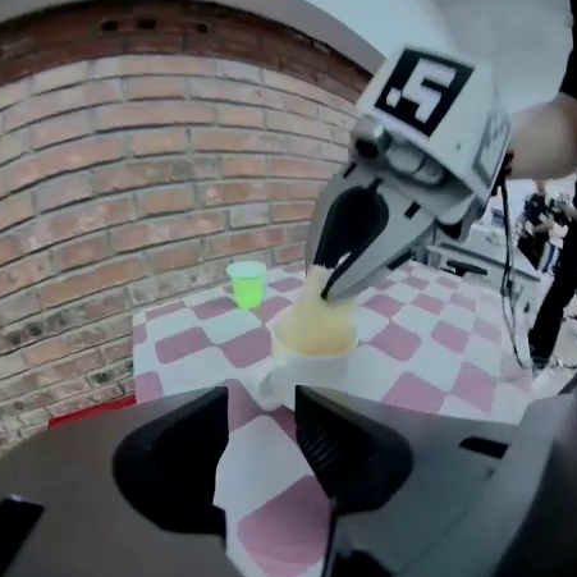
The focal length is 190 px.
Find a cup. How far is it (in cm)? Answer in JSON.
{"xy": [247, 275], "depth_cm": 37.3}
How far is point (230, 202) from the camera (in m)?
0.42
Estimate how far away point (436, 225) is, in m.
0.10
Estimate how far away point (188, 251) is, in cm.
40.7
